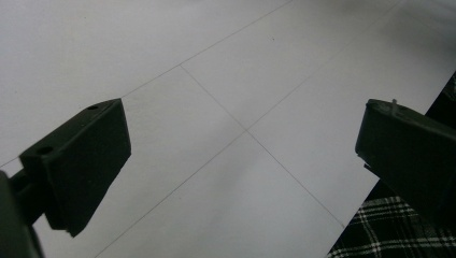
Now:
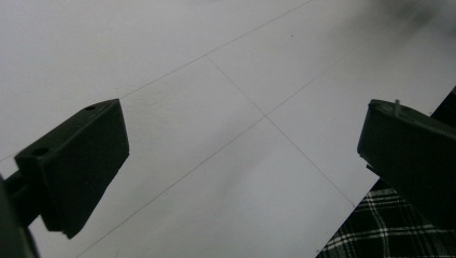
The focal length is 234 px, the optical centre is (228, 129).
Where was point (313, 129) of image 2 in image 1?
[297, 142]
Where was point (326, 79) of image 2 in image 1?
[310, 85]
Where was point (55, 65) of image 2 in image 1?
[9, 84]
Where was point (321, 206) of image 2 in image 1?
[306, 230]
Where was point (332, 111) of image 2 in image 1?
[318, 120]
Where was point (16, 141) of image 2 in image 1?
out of view
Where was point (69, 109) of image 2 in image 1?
[25, 135]
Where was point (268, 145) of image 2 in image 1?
[248, 164]
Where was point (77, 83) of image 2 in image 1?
[36, 104]
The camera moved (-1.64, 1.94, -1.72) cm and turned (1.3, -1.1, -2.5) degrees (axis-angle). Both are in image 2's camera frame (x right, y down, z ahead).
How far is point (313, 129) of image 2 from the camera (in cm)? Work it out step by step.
Match in image 1: (297, 142)
Lens distortion: small
Corrected for the turn = (297, 142) rotated by (-1.3, 1.1, 2.5) degrees = (301, 151)
Shift in y = 151 - 129 = 22 px
Pixels from centre = 151 - 129 = 22 px
Depth = (focal length * move down - pixels from centre * move ahead) / shift = (234 * 1.94 - 22 * (-1.72)) / 22 = (453.96 - (-37.84)) / 22 = 491.8 / 22 = 22.4 cm
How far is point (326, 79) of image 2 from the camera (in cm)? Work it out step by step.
Match in image 1: (310, 85)
Lens distortion: small
Corrected for the turn = (310, 85) rotated by (-1.3, 1.1, 2.5) degrees = (316, 94)
Shift in y = 94 - 79 = 15 px
Pixels from centre = 94 - 129 = -35 px
Depth = (focal length * move down - pixels from centre * move ahead) / shift = (234 * 1.94 - (-35) * (-1.72)) / 15 = (453.96 - 60.2) / 15 = 393.76 / 15 = 26.3 cm
